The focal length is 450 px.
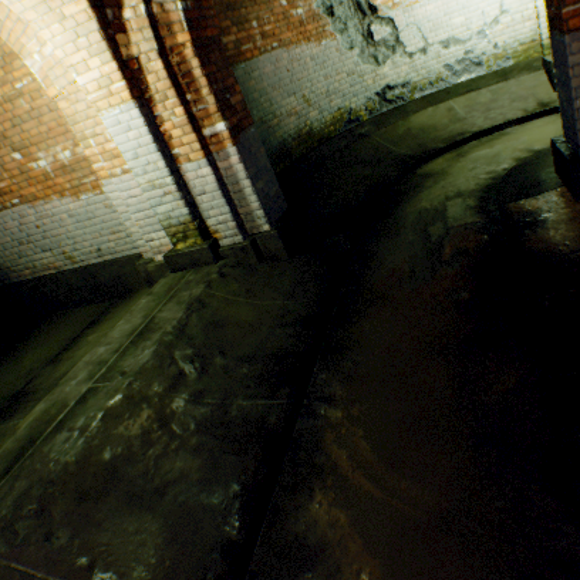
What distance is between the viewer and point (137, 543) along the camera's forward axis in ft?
9.24

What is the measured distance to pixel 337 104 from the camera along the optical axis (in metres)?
7.61

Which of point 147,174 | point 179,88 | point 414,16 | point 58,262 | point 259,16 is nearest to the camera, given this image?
point 179,88

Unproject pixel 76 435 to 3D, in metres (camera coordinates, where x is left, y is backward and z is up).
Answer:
(1.43, -3.40, -0.95)

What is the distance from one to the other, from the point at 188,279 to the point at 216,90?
2028 millimetres

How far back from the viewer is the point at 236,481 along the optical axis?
296 centimetres

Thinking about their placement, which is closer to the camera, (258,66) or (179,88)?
(179,88)

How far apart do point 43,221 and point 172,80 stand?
3.23m

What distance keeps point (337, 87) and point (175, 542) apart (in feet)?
22.9

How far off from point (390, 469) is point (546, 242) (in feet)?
7.73

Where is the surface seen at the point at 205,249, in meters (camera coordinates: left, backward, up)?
(0.92, -5.11, 0.48)

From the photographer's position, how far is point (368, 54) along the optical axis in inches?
297

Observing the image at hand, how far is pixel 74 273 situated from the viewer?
6.74 m

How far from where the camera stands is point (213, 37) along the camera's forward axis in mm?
4610

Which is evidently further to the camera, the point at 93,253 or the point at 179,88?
the point at 93,253

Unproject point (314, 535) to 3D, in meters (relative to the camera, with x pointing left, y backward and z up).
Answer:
(-0.15, -2.62, -1.28)

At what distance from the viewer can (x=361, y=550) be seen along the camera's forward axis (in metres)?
2.44

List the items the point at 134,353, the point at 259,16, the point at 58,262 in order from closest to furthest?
1. the point at 134,353
2. the point at 259,16
3. the point at 58,262

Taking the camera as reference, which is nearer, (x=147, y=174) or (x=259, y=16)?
(x=147, y=174)

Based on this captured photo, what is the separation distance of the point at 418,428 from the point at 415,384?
371mm

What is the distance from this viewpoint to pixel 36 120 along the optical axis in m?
5.57

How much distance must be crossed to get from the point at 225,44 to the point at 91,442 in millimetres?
5019

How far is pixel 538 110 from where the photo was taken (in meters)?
6.77
